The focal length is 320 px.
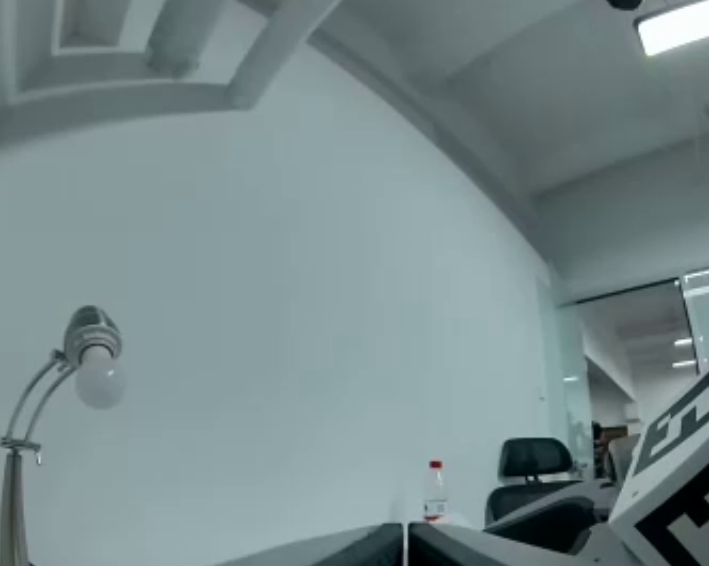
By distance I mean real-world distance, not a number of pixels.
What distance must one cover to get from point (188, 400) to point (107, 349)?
0.320 m

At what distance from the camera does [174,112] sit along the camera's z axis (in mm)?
744

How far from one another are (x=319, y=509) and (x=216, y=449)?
0.273 meters

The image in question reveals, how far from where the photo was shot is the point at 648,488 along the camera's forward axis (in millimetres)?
65

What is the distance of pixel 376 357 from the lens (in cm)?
87.8

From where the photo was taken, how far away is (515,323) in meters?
1.553

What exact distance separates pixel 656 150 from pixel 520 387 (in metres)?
2.575

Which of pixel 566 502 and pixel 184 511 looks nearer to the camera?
pixel 566 502

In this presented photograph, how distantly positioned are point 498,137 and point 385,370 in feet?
7.916

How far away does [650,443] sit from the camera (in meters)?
0.094

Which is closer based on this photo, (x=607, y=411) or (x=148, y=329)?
(x=148, y=329)

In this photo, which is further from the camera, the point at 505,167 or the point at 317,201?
the point at 505,167

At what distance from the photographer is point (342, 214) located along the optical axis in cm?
98.2

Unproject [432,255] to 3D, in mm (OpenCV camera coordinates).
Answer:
(291, -111, 1220)

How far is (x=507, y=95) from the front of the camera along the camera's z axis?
2.157 metres

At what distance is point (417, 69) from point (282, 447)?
7.360ft

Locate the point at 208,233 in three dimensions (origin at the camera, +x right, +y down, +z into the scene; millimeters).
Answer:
(-316, -114, 703)

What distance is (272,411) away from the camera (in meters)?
0.644

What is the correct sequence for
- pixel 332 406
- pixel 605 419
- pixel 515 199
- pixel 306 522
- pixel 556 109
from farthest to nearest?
pixel 605 419 → pixel 515 199 → pixel 556 109 → pixel 332 406 → pixel 306 522

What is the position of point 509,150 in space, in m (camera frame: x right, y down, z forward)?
(1.252, -1.173, 2.553)

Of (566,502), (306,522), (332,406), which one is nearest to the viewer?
(566,502)

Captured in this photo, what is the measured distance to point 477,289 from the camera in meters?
1.377

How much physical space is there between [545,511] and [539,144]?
2994 mm
